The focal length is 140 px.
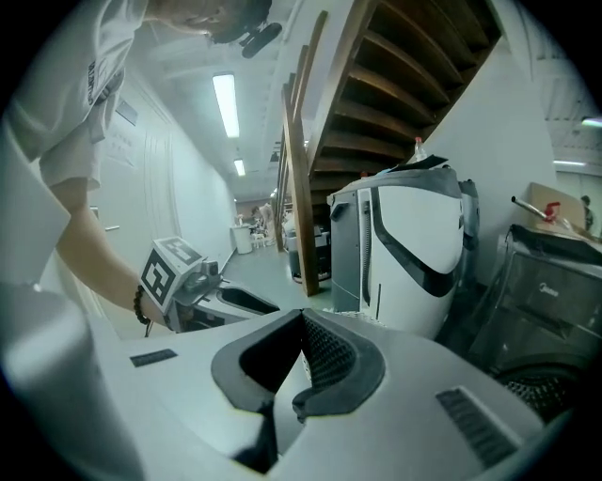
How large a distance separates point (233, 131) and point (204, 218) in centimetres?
136.8

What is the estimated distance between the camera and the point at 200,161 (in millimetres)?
1800

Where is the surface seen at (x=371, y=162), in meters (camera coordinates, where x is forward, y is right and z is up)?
(1.419, 0.787, 0.879)

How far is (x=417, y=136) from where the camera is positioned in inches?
41.57

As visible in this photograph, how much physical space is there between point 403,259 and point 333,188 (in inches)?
50.48

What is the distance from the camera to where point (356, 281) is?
27.73 inches

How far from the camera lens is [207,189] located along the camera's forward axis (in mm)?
2067

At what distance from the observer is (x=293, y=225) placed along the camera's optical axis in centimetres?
177.5

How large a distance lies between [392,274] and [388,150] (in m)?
1.414

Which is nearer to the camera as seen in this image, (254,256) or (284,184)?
(284,184)

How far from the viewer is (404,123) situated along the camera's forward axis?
975 millimetres

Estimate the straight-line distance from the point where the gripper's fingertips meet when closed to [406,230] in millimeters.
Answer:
532

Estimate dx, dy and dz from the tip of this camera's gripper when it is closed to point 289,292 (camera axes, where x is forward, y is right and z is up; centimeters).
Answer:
(156.3, -15.0, -59.3)

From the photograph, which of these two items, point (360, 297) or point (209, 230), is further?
point (209, 230)

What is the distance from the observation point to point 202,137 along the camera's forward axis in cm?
178.6

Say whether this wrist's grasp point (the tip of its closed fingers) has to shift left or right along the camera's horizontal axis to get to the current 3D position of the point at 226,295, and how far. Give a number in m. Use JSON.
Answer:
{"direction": "left", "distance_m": 0.104}

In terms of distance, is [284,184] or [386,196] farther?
[284,184]

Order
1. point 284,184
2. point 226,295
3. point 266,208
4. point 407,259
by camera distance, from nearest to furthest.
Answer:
point 226,295 → point 407,259 → point 284,184 → point 266,208

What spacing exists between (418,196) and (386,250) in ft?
0.784

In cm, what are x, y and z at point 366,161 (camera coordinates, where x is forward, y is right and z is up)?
(139.3, 71.7, 88.0)

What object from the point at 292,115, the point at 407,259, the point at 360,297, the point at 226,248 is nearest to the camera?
the point at 407,259

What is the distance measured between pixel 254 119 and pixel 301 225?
6.416 ft

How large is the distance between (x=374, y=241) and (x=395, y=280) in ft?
0.597

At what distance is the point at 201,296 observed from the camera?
0.147 meters

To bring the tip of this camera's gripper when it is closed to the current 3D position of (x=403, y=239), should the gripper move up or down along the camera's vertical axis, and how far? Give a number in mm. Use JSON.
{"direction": "up", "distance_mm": 56}

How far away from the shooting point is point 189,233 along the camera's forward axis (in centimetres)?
141.9

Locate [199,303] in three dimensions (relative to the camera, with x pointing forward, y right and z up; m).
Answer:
(0.136, -0.119, -0.075)
